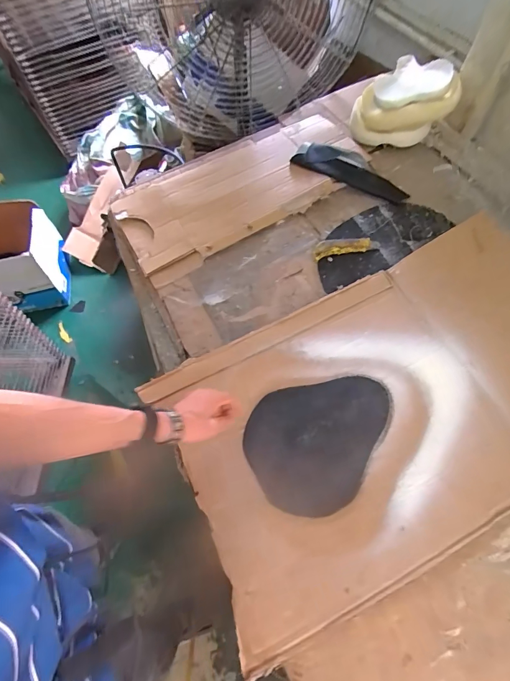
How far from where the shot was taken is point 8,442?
1.206 feet

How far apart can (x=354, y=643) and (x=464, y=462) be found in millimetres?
320

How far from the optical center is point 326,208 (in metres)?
0.857

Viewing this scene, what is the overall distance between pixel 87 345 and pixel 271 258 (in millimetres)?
1164

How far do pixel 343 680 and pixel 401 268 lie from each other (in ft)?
2.309

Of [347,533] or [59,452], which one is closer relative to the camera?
[59,452]

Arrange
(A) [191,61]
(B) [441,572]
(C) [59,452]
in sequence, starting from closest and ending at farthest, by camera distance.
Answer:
1. (C) [59,452]
2. (B) [441,572]
3. (A) [191,61]

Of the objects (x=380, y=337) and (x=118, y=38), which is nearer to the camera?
(x=380, y=337)

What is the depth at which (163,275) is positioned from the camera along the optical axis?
80.9 cm

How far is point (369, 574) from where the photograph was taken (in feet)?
1.790

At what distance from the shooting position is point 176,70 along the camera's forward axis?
95.7 cm

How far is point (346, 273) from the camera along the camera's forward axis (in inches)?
31.04

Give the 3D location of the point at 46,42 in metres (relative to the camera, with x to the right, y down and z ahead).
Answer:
(-0.989, -1.415, 1.744)

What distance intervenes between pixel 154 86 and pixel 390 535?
209.3 cm

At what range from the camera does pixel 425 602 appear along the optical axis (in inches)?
20.87

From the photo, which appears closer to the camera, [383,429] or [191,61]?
[383,429]

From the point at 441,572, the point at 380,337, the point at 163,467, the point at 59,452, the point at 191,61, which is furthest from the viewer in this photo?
the point at 163,467

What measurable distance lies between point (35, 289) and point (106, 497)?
94.5 centimetres

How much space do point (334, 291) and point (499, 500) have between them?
461mm

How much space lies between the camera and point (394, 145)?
0.934m

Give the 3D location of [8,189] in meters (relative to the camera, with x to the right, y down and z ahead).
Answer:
(-1.557, -0.952, 2.316)

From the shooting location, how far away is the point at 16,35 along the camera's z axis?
1678 mm

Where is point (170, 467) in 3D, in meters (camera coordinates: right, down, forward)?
(-0.325, 0.488, 1.414)
